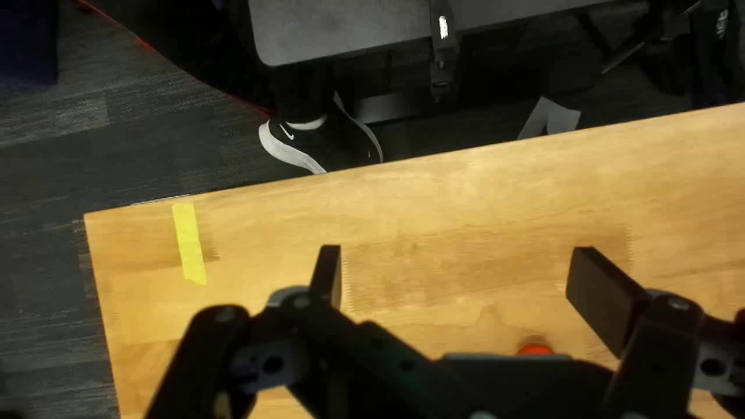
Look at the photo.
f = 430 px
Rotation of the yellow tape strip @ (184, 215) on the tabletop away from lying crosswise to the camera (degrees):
80
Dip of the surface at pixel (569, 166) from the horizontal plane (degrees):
0
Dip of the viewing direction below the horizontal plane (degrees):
82
